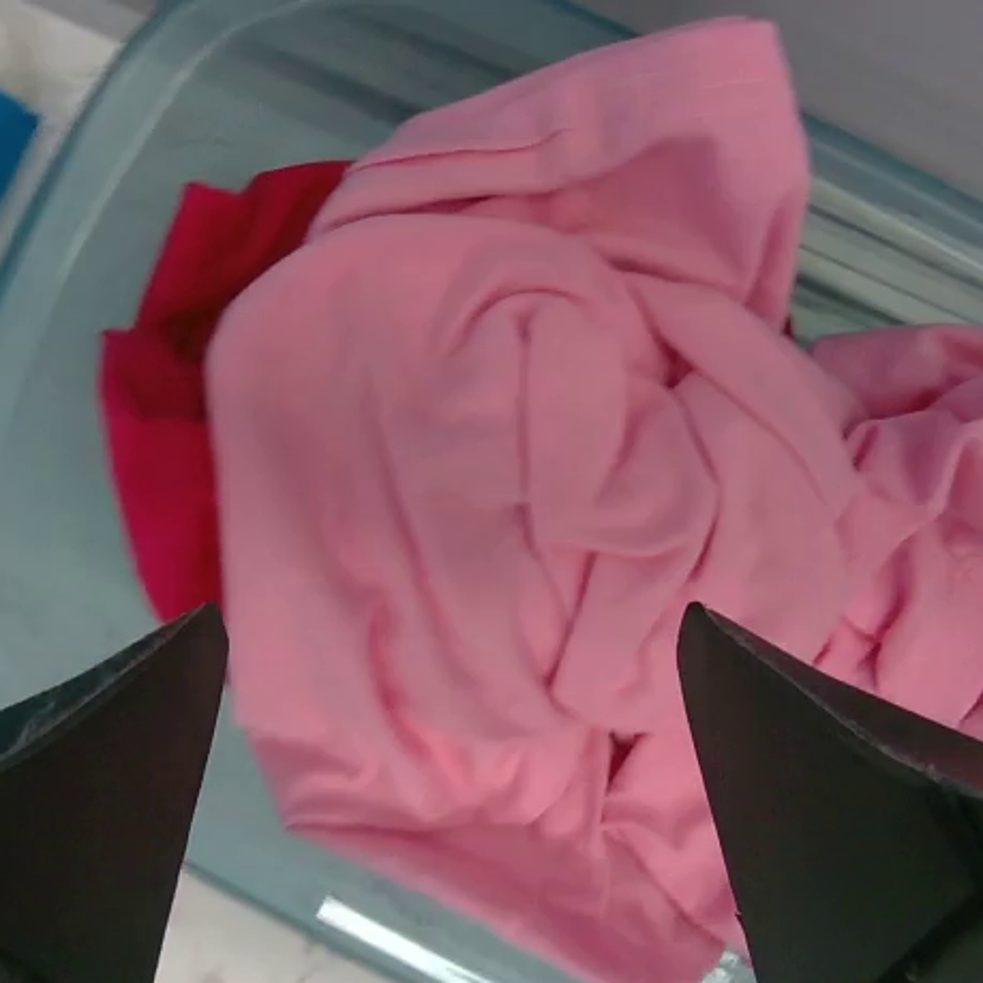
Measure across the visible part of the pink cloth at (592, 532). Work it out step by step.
Physical span ~ 24.0 cm
Edges: (240, 717), (982, 330)
Apparent span = sqrt((982 - 240)**2 + (717 - 330)**2) = 837 px
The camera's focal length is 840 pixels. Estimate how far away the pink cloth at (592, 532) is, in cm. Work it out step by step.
Depth = focal length * physical span / apparent span = 840 * 24.0 / 837 = 24.1 cm
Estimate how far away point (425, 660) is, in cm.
22.8
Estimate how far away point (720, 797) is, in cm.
12.9
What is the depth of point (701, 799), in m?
0.262
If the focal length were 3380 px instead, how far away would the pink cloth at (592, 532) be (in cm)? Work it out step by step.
Depth = focal length * physical span / apparent span = 3380 * 24.0 / 837 = 96.9 cm
